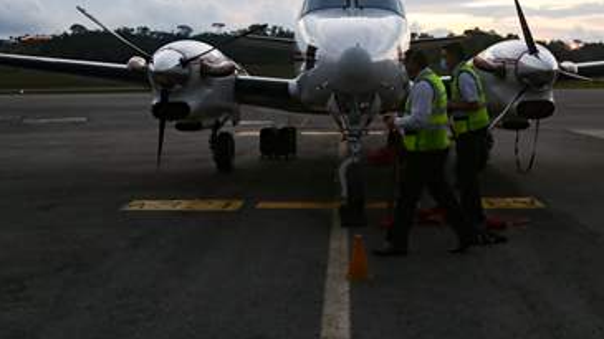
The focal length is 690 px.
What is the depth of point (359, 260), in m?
5.738
